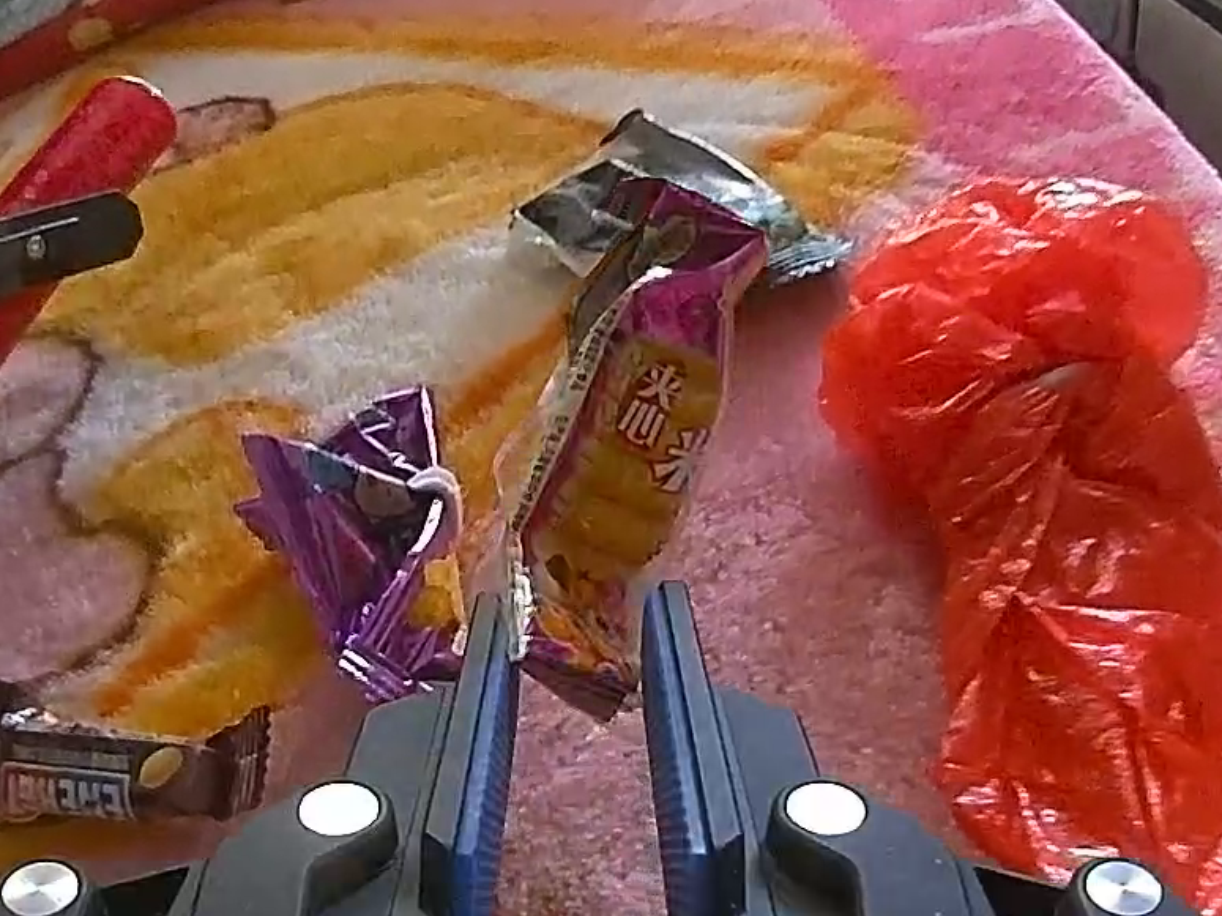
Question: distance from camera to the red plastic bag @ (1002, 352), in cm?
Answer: 14.2 centimetres

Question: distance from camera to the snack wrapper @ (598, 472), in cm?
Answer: 13.3 centimetres

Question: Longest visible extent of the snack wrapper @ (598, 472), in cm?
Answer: 7.2 centimetres

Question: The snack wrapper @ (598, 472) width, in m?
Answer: 0.024 metres

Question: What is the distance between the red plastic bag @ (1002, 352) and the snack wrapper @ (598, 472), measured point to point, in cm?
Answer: 6.7 centimetres

